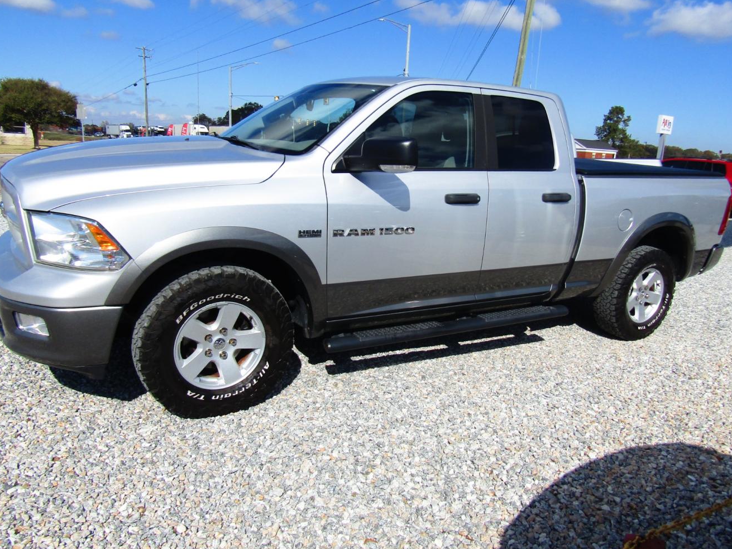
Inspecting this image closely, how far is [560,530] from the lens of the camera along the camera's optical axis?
2.39 metres

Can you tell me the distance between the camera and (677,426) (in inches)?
131

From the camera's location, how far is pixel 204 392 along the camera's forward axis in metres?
3.03

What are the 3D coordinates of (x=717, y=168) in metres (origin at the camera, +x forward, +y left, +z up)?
(15.31, -10.00, 3.02)

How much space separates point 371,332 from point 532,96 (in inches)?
84.6

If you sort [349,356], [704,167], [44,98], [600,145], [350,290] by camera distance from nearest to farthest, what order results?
[350,290]
[349,356]
[704,167]
[44,98]
[600,145]

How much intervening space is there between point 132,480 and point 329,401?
120 centimetres

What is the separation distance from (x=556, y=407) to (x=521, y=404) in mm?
222

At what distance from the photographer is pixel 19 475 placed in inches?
100

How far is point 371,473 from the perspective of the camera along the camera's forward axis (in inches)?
107

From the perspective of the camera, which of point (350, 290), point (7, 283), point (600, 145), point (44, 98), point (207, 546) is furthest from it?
point (600, 145)

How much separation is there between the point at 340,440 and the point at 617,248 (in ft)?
9.21

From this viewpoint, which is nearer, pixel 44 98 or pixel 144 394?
pixel 144 394

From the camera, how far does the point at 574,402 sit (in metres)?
3.56

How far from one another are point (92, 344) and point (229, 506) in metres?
1.06

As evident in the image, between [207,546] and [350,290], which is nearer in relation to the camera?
[207,546]

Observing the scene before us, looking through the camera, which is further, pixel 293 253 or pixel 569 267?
pixel 569 267

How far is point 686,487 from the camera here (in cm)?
272

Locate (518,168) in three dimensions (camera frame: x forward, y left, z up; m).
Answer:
(3.84, -1.09, 0.76)

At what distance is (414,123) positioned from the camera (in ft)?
11.5

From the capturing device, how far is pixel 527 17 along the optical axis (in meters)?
14.8

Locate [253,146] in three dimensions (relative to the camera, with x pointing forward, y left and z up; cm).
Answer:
(352, 73, 83)

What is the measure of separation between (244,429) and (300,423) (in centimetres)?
31
